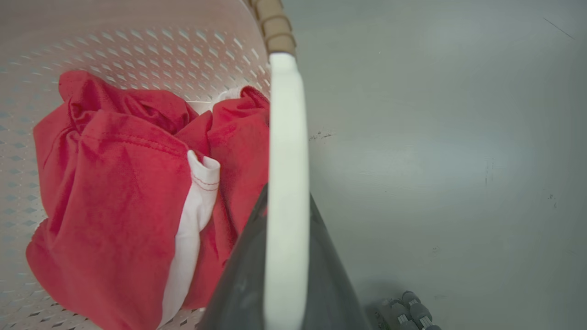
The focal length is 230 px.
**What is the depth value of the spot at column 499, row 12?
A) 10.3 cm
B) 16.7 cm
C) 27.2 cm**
C) 27.2 cm

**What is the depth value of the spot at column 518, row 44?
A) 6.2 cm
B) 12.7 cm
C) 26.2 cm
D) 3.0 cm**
C) 26.2 cm

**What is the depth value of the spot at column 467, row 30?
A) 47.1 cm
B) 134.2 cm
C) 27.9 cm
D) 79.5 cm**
C) 27.9 cm

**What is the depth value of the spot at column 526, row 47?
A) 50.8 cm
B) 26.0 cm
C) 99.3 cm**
B) 26.0 cm

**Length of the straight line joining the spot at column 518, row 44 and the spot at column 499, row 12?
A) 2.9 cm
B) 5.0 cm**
B) 5.0 cm

